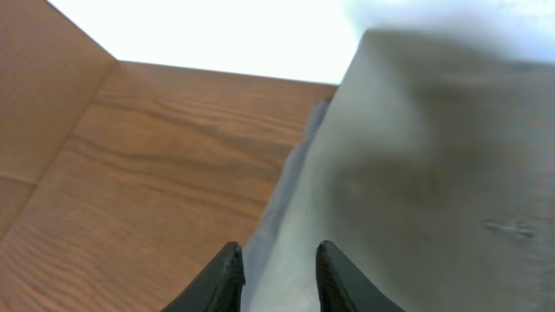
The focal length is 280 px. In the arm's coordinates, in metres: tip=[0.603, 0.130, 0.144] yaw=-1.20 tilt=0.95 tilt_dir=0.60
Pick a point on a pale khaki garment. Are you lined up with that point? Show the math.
Pale khaki garment: pixel (457, 251)
Going straight down, the gripper lands at: (318, 273)
Error right in the image ~ 0.077 m
Error up in the image ~ 0.010 m
Image right, in the arm's axes = (cos(yaw), sin(yaw)) = (cos(-1.20), sin(-1.20)) = (0.362, -0.932)
Image up, in the arm's axes = (-sin(yaw), cos(yaw)) = (0.932, 0.362)
Move = error right * image right + error up * image up = 0.077 * (0.362, -0.932) + 0.010 * (0.932, 0.362) = (0.037, -0.068) m
Target = tip + move = (0.603, 0.130) + (0.037, -0.068) = (0.640, 0.062) m
Length of the move = sqrt(0.037**2 + (-0.068)**2) = 0.077 m
Lined up (within 0.02 m)? 0.077 >= 0.02, so no
